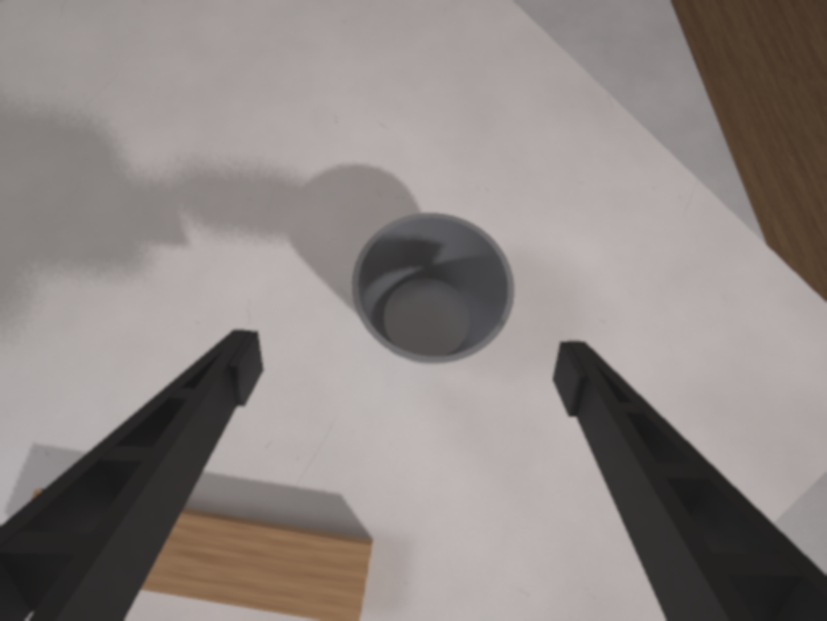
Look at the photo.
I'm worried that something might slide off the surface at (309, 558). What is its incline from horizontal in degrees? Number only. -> 0
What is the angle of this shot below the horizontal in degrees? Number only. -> 70
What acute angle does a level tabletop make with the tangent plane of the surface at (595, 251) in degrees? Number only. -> 0
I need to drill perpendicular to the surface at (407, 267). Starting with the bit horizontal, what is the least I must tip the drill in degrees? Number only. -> 13
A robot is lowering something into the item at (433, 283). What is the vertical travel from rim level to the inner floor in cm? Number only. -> 3.6
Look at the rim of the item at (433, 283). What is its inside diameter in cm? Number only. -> 5.2
